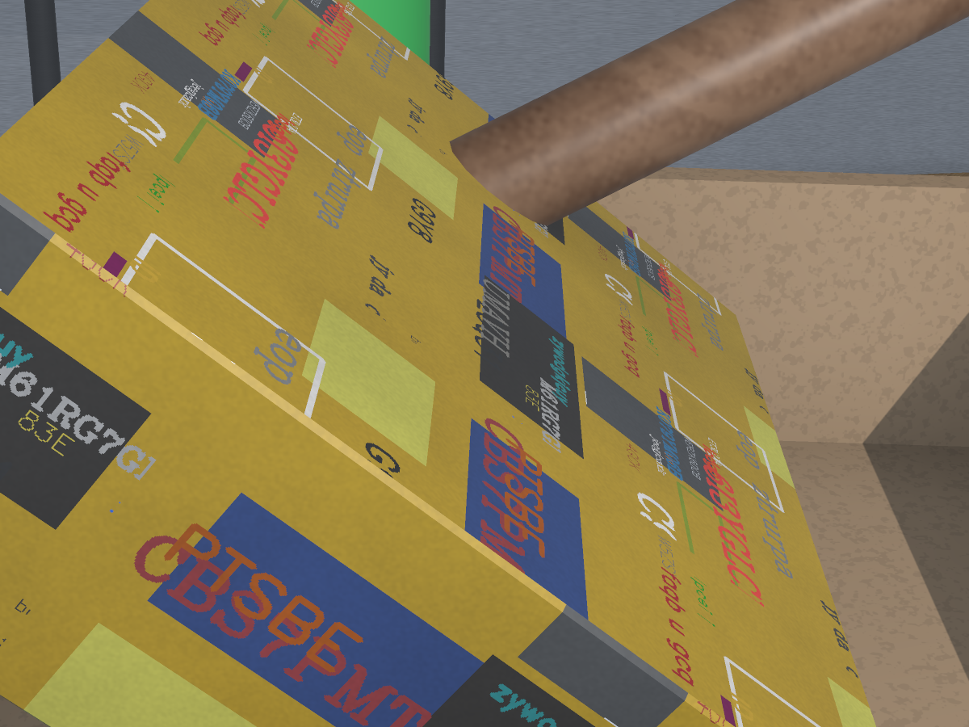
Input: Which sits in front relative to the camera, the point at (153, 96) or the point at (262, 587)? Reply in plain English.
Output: The point at (262, 587) is closest.
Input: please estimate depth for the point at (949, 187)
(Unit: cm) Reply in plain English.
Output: 39.5 cm or so.
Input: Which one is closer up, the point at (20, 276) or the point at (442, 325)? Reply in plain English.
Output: Going with the point at (20, 276).
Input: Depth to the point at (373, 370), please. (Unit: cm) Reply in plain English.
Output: Looks like 20.8 cm.
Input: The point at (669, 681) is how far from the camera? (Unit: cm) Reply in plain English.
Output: The point at (669, 681) sits about 19.8 cm away.
